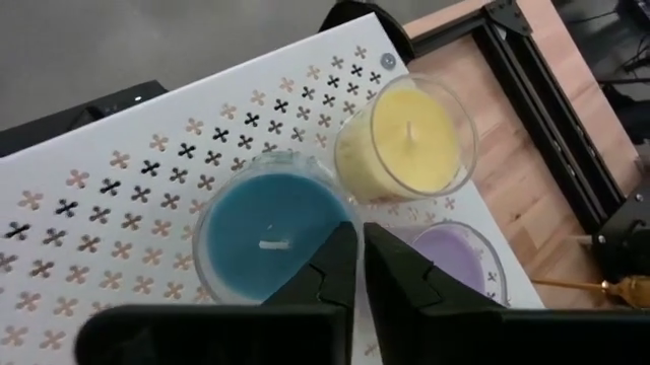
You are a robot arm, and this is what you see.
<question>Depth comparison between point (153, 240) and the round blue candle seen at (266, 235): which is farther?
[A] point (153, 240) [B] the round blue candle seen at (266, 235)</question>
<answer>[A] point (153, 240)</answer>
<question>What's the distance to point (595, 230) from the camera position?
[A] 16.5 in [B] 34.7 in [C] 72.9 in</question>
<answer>[A] 16.5 in</answer>
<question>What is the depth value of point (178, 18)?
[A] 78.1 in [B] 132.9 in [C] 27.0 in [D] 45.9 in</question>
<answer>[D] 45.9 in</answer>
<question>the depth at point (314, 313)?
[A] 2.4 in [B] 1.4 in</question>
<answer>[B] 1.4 in</answer>
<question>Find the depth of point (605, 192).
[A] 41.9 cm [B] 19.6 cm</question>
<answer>[A] 41.9 cm</answer>
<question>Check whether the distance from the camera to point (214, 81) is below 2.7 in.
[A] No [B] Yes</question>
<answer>[A] No</answer>
